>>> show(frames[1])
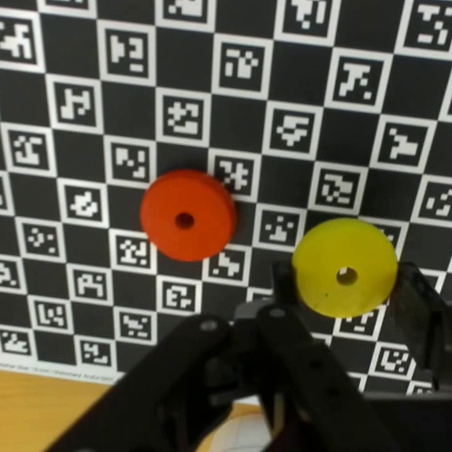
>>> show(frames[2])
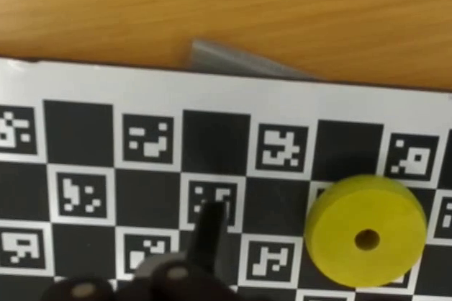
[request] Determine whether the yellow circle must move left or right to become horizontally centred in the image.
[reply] left
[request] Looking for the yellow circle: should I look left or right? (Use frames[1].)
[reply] right
